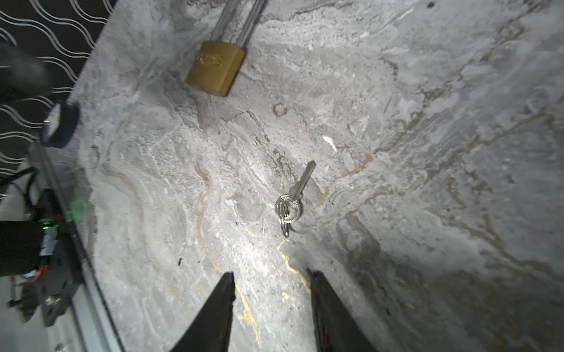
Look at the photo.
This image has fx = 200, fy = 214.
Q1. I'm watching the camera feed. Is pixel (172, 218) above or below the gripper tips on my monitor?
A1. Above.

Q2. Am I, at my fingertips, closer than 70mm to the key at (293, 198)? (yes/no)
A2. Yes.

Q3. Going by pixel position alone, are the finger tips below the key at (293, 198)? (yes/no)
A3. Yes.

